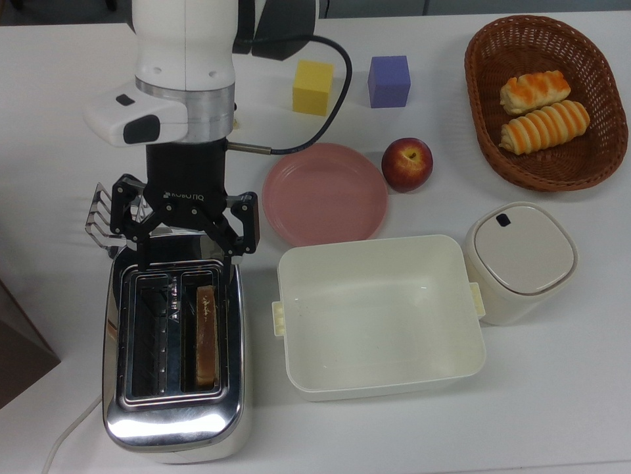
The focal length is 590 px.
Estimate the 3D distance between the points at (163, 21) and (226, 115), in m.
0.096
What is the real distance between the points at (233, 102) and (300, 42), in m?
0.106
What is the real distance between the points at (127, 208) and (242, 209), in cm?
12.1
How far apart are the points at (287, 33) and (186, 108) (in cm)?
13.9
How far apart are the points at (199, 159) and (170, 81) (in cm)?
7.3
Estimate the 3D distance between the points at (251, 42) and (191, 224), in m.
0.189
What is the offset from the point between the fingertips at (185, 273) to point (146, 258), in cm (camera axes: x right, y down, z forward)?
-4.2, -1.6, -0.2
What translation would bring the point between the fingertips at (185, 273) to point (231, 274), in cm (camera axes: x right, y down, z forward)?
5.1, 0.1, -1.3
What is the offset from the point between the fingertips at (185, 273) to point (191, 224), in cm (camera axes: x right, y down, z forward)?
1.5, -5.3, -4.3
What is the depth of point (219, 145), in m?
0.546
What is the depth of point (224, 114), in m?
0.524
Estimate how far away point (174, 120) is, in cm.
50.0
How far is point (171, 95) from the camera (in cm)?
49.5
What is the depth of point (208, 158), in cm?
54.2
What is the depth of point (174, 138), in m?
0.529
